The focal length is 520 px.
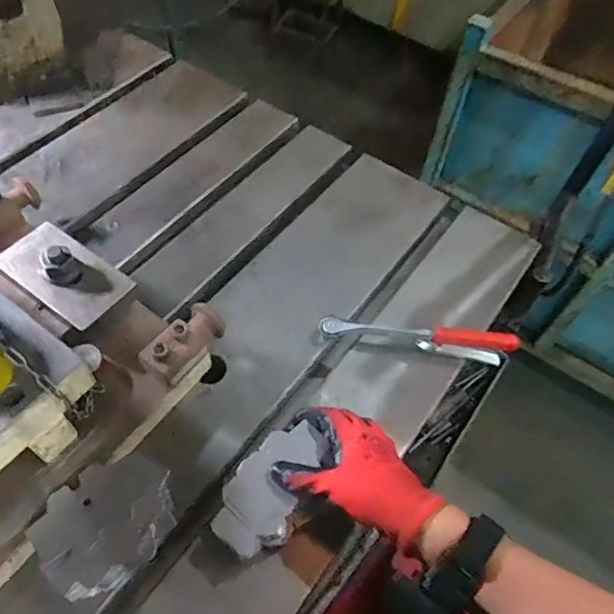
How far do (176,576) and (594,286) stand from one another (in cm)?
195.3

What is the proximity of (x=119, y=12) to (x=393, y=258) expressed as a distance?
2.207 metres

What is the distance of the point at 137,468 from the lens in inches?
18.83

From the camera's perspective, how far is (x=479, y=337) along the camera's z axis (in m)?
0.615

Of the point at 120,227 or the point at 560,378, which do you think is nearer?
the point at 120,227

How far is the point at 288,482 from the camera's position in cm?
47.2

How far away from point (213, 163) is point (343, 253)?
0.853 feet

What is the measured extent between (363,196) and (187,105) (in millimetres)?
359

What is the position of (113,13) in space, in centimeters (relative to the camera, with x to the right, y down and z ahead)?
(-85.8, -129.5, 232.3)

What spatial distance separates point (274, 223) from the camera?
30.27 inches

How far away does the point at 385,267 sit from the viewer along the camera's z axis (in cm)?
76.5

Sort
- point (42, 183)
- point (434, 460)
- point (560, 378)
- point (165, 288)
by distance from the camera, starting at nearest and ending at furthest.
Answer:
1. point (165, 288)
2. point (42, 183)
3. point (434, 460)
4. point (560, 378)

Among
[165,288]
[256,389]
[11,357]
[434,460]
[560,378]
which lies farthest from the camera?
[560,378]

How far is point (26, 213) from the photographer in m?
0.707

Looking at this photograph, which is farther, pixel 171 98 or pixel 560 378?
pixel 560 378

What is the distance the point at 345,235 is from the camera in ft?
2.570

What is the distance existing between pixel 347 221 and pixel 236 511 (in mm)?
466

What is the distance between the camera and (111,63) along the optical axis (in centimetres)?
94.2

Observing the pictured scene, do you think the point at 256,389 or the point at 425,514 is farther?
the point at 256,389

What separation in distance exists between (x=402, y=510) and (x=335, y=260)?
0.406m

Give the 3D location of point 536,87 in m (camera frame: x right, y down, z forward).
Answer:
(0.656, -0.627, 1.570)

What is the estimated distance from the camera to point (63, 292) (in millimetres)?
560

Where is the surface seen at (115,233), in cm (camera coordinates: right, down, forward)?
(-26.5, -10.2, 71.4)
